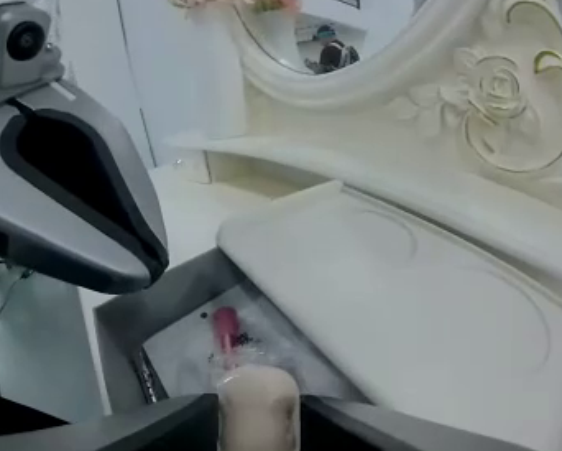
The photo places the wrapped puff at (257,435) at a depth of 8.2 cm.
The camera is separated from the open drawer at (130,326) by 15.8 cm.
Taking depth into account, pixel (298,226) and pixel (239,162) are 36.5 cm apart.
